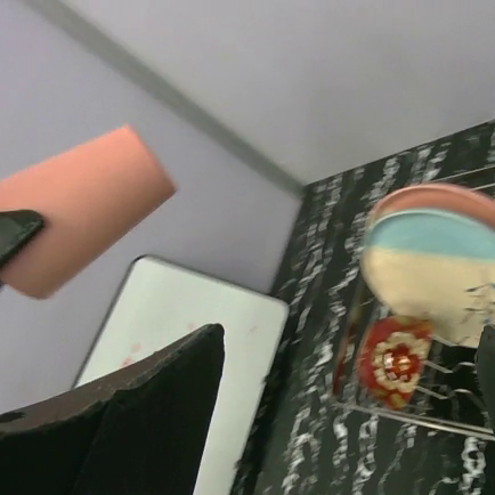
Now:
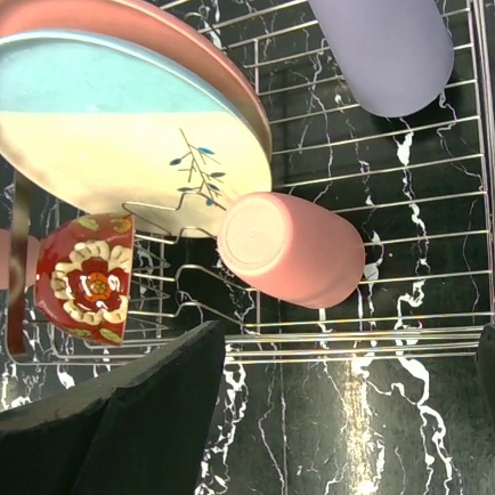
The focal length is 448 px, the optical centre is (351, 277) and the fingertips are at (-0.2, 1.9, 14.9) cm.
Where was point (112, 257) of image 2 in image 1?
[416, 345]
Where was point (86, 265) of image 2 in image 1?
[396, 347]
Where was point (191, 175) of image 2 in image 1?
[478, 300]
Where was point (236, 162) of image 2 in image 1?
out of view
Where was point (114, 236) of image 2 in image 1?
[419, 332]
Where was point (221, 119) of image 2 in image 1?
out of view
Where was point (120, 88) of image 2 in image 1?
[450, 241]
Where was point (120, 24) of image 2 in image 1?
[464, 207]
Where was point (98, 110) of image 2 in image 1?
[431, 252]
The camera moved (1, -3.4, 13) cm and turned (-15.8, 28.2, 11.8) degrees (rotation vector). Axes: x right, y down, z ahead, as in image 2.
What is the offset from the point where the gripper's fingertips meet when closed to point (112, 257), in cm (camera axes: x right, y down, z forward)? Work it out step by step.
Same point in image 1: (416, 345)
Lens distortion: small
With the camera's turn undone = (416, 345) rotated by (15.8, -28.2, -11.8) degrees = (189, 228)
Parallax in x = 189 - 112 = 77 px
Pixels from centre = 189 - 351 = -162 px
Depth = (focal length × move right - pixels from centre × move ahead) / parallax = (448 × 1 - (-162) × 13) / 77 = (448 - (-2106)) / 77 = 2554 / 77 = 33.2 cm
Right of the camera ≈ -17.9 cm
Down from the camera ≈ -1.5 cm
Offset = (right, down, depth) - fingertips = (-17.9, -1.5, 33.2) - (-0.2, 1.9, 14.9) = (-17.7, -3.4, 18.3) cm
If I closed now, would that point be between the fingertips? no
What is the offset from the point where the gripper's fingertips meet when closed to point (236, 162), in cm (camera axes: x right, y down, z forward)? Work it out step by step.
Same point in image 1: out of view, so can't triangulate
Estimated depth ≈ 33.3 cm
Right of the camera = (x - centre x) × depth / focal length = (236 - 351) × 33.3 / 448 = -8.5 cm
Down from the camera = (y - centre y) × depth / focal length = (162 - 277) × 33.3 / 448 = -8.5 cm
Offset = (right, down, depth) - fingertips = (-8.5, -8.5, 33.3) - (-0.2, 1.9, 14.9) = (-8.3, -10.4, 18.4) cm
If I closed now, would that point be between the fingertips? no
